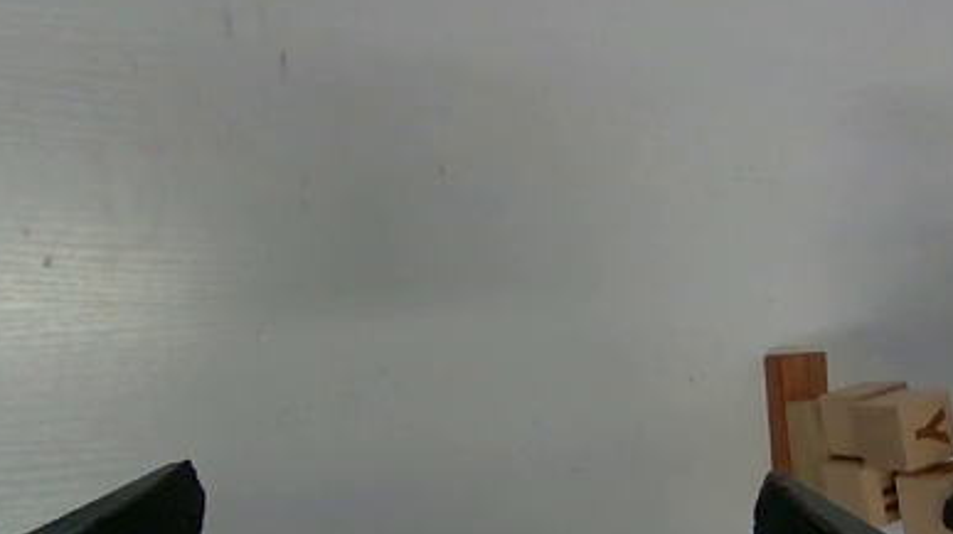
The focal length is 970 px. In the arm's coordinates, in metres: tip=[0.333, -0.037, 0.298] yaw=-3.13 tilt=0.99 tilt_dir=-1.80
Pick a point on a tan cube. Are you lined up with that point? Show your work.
Tan cube: pixel (902, 424)
Spot straight below the gripper: (272, 446)
Offset right in the picture ≈ 0.253 m
Offset up in the picture ≈ 0.012 m
Picture right, in the arm's axes = (cos(yaw), sin(yaw)) = (cos(-3.13), sin(-3.13)) = (-1.000, -0.012)
Picture up, in the arm's axes = (-sin(yaw), cos(yaw)) = (0.012, -1.000)
Move = offset right × picture right + offset up × picture up = 0.253 × (-1.000, -0.012) + 0.012 × (0.012, -1.000) = (-0.253, -0.015) m
Goal = tip + move = (0.333, -0.037) + (-0.253, -0.015) = (0.080, -0.052) m
Length of the move = √((-0.253)² + (-0.015)²) = 0.253 m
Lined up (within 0.02 m)? 0.253 ≥ 0.02, so no
